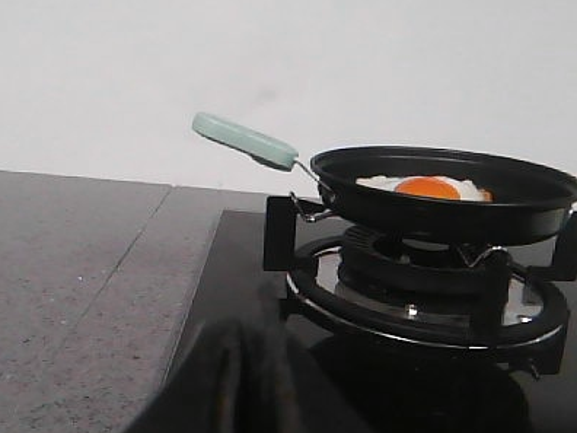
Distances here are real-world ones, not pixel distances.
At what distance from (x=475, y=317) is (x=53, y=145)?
49.2 cm

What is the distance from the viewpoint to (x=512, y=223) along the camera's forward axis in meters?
0.377

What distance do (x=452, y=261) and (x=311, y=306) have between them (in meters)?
0.087

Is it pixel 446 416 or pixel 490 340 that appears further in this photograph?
pixel 490 340

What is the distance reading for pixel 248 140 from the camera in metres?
0.403

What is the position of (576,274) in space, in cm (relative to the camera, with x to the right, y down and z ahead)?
(19.5, 4.0, 50.0)

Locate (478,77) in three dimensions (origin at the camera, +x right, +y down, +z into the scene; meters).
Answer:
(0.187, -0.136, 0.715)

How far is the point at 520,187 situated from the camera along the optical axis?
1.603 ft

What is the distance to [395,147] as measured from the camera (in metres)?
0.526

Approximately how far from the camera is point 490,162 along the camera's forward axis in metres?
0.515

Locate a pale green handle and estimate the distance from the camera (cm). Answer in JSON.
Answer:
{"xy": [242, 140], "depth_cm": 40.2}

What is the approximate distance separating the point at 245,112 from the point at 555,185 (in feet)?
1.142

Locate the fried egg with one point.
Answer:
(423, 187)

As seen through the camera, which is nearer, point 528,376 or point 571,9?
point 528,376

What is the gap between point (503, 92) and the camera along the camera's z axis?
2.361 feet

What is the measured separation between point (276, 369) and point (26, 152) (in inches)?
27.38

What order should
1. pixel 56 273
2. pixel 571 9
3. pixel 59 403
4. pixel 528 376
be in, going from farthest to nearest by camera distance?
1. pixel 571 9
2. pixel 56 273
3. pixel 528 376
4. pixel 59 403

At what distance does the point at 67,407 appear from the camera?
31.5cm

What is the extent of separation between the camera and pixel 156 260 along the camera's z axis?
1.687 feet
